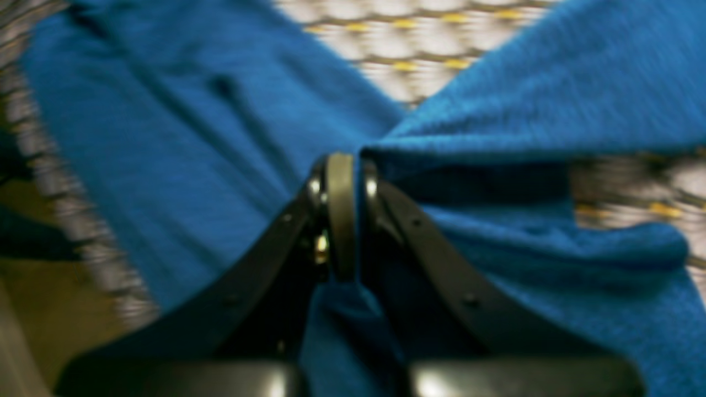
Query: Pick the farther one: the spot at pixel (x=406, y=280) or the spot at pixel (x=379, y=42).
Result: The spot at pixel (x=379, y=42)
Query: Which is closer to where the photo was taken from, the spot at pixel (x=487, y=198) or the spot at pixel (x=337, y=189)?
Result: The spot at pixel (x=337, y=189)
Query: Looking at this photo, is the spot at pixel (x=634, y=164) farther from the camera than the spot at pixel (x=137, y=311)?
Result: No
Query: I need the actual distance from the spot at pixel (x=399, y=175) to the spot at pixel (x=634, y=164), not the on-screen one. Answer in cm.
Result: 10.4 cm
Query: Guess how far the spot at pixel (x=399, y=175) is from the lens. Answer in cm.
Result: 13.7 cm
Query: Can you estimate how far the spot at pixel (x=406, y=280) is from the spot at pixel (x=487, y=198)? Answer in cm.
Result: 7.6 cm
